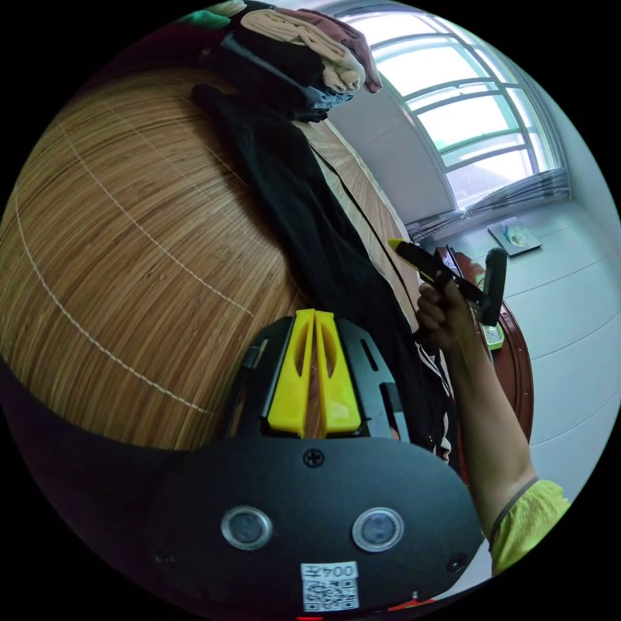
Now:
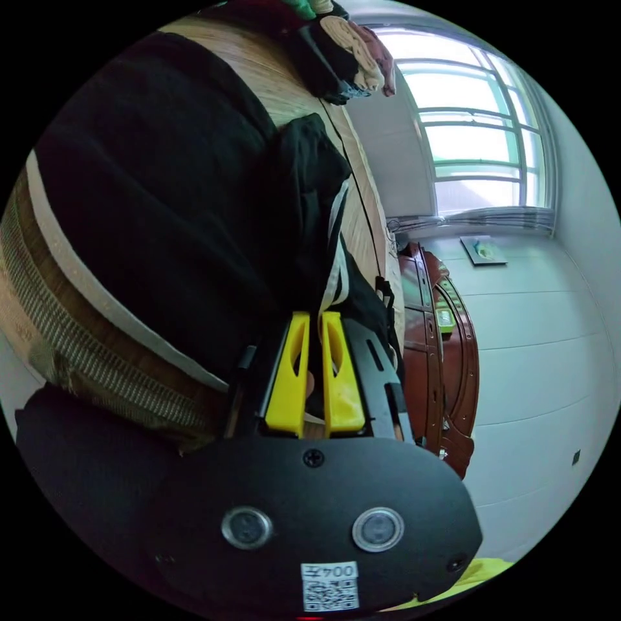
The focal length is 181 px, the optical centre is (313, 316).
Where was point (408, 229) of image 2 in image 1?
[431, 232]
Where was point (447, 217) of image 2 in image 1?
[468, 208]
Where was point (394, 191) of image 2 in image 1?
[408, 195]
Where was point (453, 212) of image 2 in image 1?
[473, 201]
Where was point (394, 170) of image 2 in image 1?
[402, 172]
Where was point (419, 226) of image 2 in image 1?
[442, 225]
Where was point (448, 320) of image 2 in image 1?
[497, 335]
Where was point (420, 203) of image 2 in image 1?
[438, 200]
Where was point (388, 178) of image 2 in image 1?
[397, 182]
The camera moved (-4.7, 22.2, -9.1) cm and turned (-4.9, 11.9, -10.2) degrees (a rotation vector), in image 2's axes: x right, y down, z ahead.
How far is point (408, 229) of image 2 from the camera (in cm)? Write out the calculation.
In image 1: (431, 232)
Lens distortion: too large to triangulate
Depth ≈ 213.7 cm
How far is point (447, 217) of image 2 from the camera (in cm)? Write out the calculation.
In image 1: (468, 208)
Lens distortion: too large to triangulate
Depth ≈ 181.6 cm
